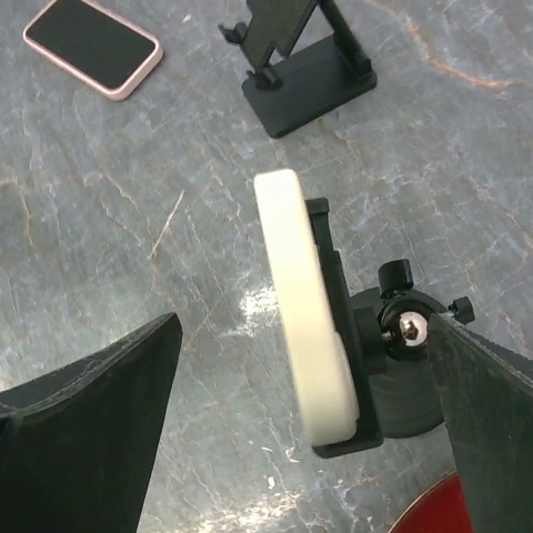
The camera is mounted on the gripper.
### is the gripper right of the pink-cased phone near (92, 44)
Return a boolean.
True

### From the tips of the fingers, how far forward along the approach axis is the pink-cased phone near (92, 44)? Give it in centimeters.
38.3 centimeters

